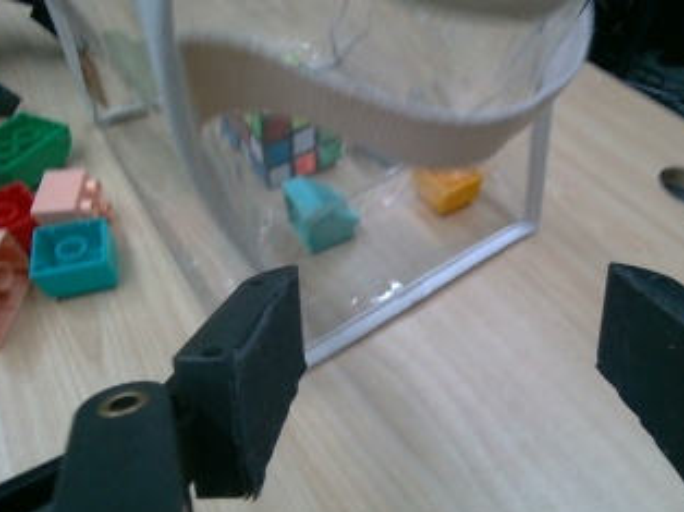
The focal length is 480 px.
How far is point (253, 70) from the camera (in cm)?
10.6
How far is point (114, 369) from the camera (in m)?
0.217
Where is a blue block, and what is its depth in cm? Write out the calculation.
Position in the image: (72, 256)
Edge pixels: (67, 222), (78, 293)
Apparent size = sqrt((78 - 67)**2 + (293 - 222)**2) = 72 px
True size ~ 3.7 cm
Depth = focal length * true size / apparent size = 480 * 3.7 / 72 = 24.7 cm
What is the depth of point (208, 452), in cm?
6.9
